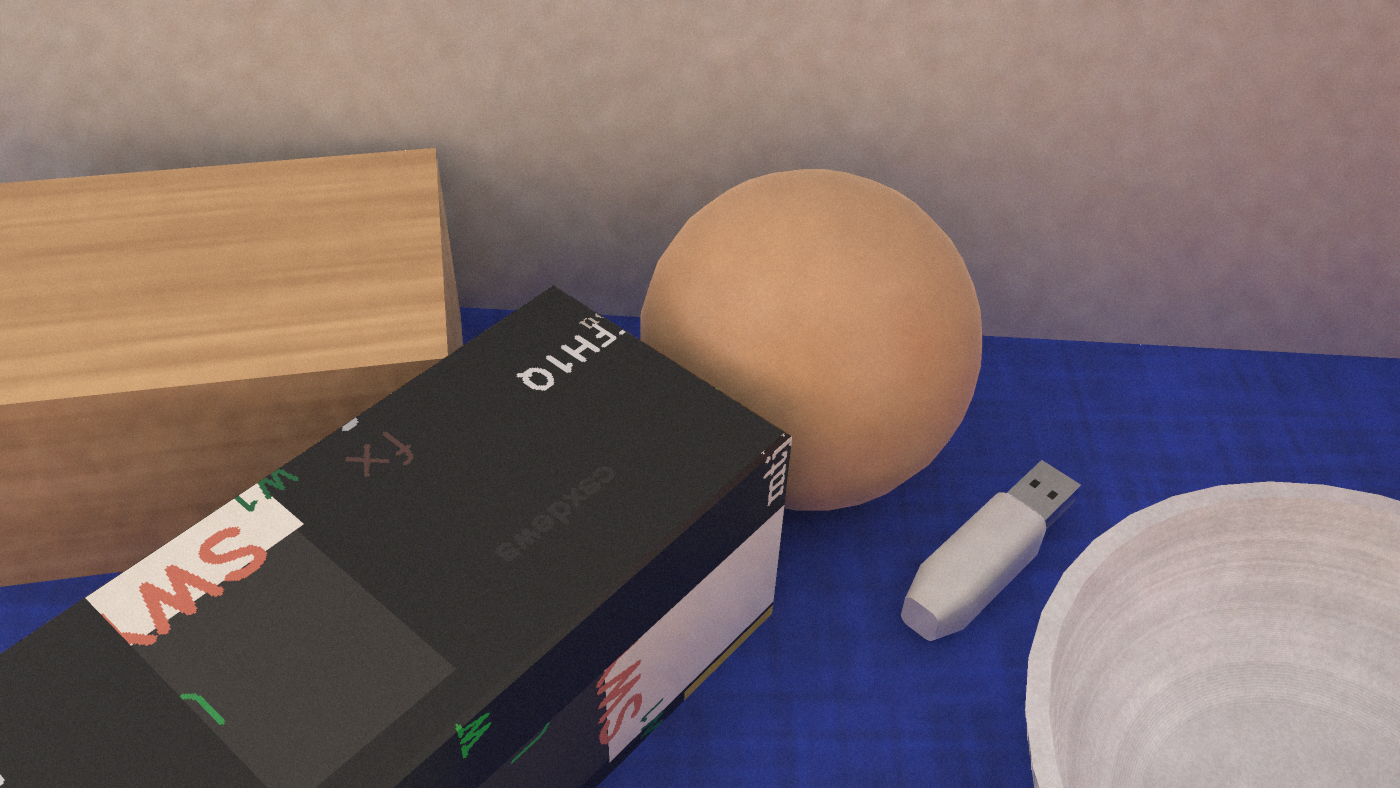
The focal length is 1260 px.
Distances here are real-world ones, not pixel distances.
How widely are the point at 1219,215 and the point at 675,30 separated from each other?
0.345 ft

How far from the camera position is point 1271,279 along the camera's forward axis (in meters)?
0.240

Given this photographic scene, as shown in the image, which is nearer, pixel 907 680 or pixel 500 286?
pixel 907 680

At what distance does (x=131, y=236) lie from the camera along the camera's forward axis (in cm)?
20.6

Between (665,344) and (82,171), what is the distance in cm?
12.4

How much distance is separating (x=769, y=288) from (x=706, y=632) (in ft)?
0.170

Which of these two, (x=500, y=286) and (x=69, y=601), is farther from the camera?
(x=500, y=286)

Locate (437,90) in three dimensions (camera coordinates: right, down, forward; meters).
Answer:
(-0.046, -0.053, 0.221)

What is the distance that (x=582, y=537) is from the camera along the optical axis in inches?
6.32

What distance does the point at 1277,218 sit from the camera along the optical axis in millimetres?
230

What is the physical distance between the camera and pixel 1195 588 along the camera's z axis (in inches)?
7.52

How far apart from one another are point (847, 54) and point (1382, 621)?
122mm

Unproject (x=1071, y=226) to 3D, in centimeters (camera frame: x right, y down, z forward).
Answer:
(6.9, -3.1, 23.4)

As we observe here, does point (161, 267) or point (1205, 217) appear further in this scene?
point (1205, 217)

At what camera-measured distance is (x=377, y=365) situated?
18.7cm

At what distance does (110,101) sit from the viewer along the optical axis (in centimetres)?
22.6

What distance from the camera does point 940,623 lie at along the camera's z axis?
0.197 meters
